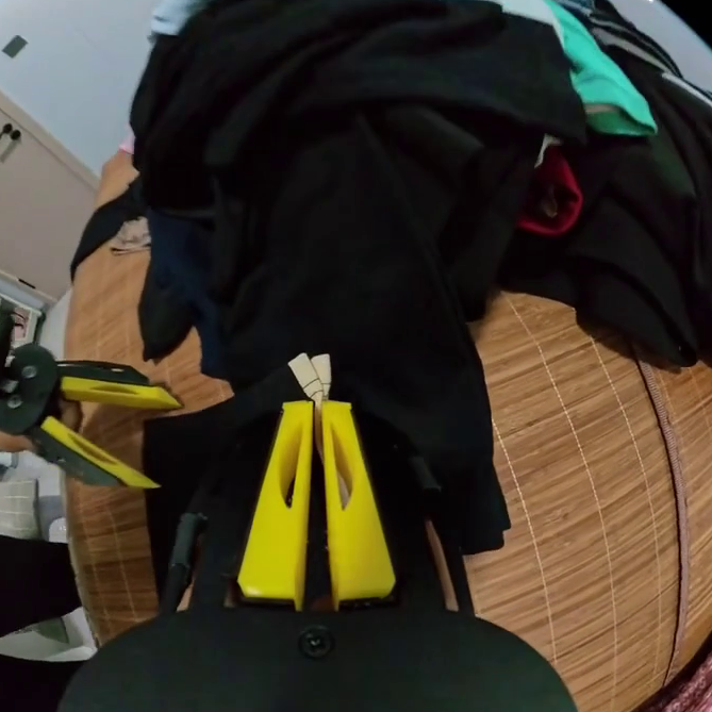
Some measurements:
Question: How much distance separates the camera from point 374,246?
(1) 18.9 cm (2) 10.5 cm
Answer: 1

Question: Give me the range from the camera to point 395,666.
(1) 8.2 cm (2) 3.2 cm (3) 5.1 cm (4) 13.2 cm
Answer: 2

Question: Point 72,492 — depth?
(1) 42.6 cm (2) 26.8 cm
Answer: 2

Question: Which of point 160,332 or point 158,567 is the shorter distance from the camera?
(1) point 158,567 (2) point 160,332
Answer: 1

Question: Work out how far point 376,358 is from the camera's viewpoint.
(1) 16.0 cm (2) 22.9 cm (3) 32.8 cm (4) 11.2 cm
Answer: 2

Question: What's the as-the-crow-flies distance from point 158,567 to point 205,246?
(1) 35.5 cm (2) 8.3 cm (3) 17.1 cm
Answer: 1

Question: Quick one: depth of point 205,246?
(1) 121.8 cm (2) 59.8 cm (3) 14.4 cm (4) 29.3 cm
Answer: 4

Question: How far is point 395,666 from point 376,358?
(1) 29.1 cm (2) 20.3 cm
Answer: 2

